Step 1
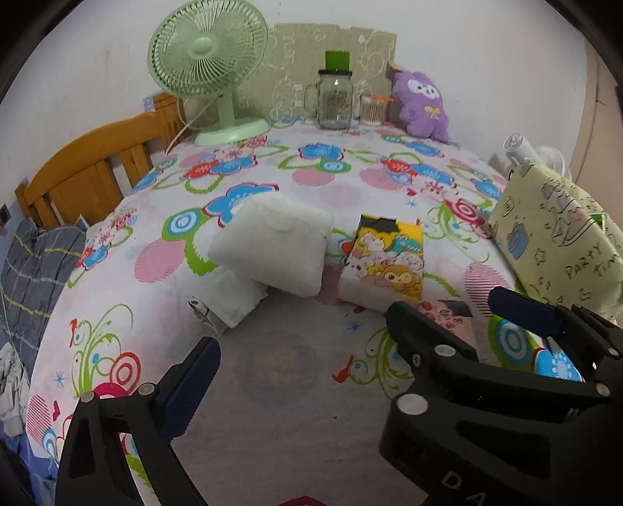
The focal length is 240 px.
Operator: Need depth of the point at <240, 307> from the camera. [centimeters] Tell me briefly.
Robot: About 14 cm.
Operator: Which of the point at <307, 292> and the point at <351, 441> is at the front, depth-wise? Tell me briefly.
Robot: The point at <351, 441> sits closer.
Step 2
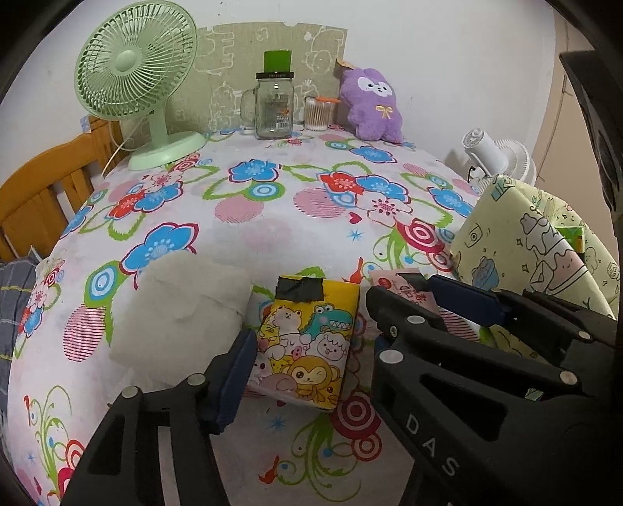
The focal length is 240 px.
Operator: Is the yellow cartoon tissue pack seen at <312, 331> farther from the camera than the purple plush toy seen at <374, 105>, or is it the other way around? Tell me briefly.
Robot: The purple plush toy, I'd say.
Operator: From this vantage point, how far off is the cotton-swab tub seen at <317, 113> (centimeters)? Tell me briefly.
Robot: It's 45 cm away.
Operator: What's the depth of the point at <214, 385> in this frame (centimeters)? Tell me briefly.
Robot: 7 cm, roughly.
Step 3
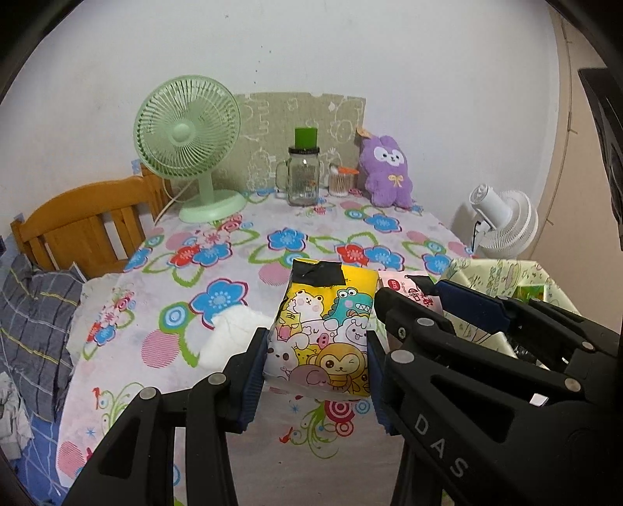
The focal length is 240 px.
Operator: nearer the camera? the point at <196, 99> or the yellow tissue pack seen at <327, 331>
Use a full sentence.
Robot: The yellow tissue pack seen at <327, 331> is the nearer one.
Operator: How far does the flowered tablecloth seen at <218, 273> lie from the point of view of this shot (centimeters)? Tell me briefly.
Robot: Maybe 36 cm.
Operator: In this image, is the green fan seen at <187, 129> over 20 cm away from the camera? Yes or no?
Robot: Yes
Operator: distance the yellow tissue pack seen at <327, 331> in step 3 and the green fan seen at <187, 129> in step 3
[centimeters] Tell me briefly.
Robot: Around 42 cm.
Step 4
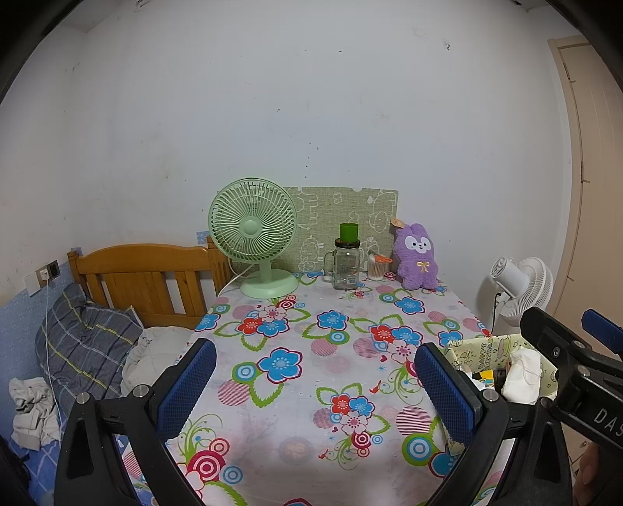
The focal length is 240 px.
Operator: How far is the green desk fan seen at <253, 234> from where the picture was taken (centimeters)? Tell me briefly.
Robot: About 54 cm.
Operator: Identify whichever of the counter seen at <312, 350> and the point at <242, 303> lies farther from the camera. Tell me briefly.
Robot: The farther one is the point at <242, 303>.
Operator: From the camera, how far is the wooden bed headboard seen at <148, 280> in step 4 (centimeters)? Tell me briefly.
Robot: Close to 80 cm.
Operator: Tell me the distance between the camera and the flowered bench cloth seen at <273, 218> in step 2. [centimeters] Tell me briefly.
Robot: 23 cm or so.
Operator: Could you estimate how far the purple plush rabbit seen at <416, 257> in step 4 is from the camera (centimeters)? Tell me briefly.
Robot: Depth: 69 cm.
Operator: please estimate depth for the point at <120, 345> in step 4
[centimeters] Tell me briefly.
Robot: The depth is 65 cm.
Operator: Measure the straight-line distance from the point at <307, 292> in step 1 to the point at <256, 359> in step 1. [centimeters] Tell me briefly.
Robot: Approximately 5 cm.
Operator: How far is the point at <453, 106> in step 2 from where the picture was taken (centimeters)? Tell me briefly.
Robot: About 56 cm.
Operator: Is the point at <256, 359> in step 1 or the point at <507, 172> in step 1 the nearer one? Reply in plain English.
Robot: The point at <256, 359> in step 1, by the look of it.
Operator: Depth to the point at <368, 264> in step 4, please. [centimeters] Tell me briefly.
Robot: 76 cm, roughly.
